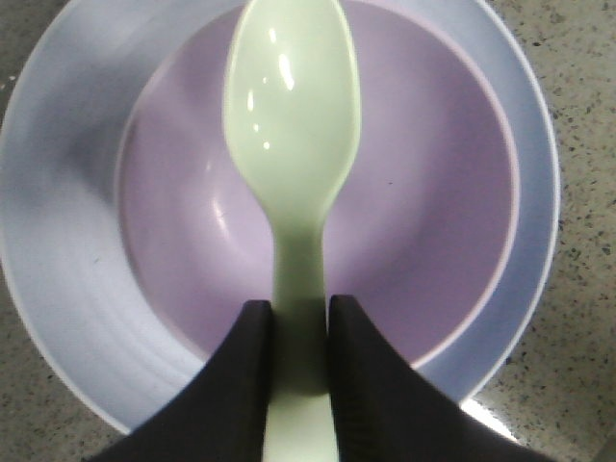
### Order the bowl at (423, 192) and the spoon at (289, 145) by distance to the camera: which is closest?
the spoon

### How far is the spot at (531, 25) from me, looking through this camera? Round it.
22 centimeters

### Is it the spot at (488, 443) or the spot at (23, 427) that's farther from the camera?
the spot at (23, 427)

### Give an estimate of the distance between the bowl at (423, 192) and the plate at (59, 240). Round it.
15 centimeters

